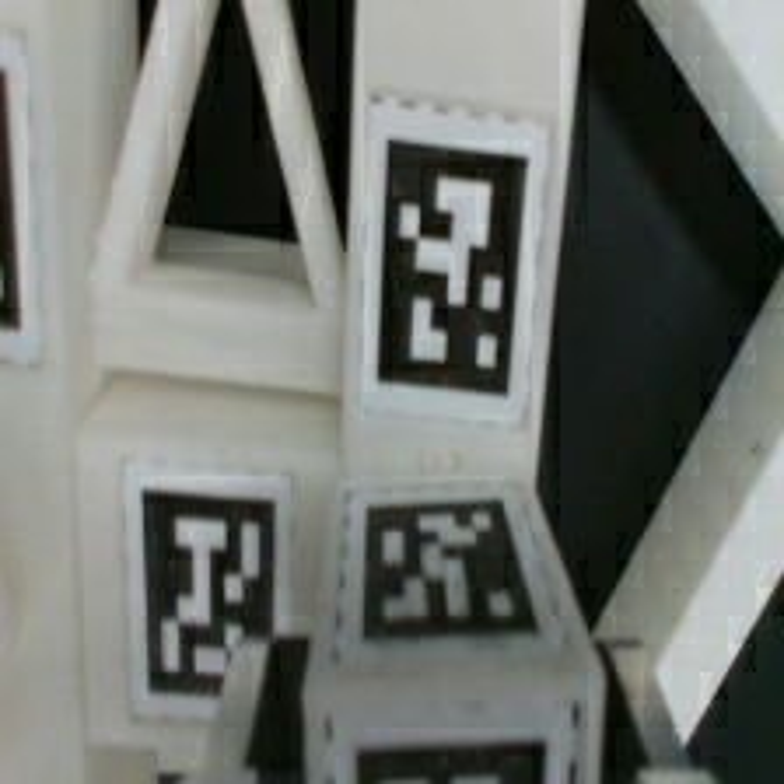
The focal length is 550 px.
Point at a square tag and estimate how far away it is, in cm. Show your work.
Position in the image: (456, 197)
Endpoints: (365, 257), (533, 269)
Span in pixels = √((533 - 365)² + (269 - 257)²) = 168 px
Actual span ≈ 2.2 cm
Depth = focal length · actual span / span in pixels = 550 · 2.2 / 168 = 7.2 cm
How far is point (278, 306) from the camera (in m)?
0.084
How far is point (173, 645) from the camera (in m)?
0.085
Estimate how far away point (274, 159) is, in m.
0.169
